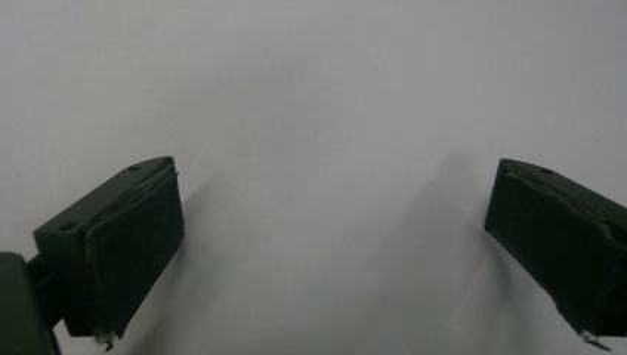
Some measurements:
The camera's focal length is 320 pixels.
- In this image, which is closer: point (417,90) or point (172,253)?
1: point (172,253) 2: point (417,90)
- 1
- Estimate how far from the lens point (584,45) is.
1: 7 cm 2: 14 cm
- 2
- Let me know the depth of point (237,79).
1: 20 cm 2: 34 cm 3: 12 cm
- 3
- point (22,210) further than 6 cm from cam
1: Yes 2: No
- 1
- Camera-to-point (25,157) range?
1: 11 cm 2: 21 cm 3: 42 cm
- 1
